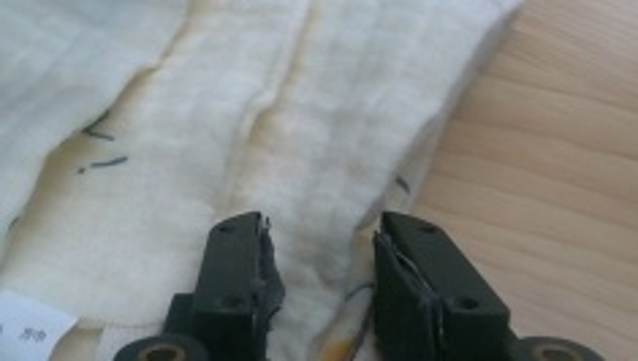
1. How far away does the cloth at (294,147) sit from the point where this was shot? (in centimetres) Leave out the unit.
10.7
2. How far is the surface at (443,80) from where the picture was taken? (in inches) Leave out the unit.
4.2
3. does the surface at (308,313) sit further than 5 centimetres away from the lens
Yes.
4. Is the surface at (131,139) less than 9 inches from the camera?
Yes.
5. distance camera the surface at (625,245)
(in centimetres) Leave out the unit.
12.2
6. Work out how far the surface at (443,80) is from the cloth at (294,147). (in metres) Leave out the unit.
0.028
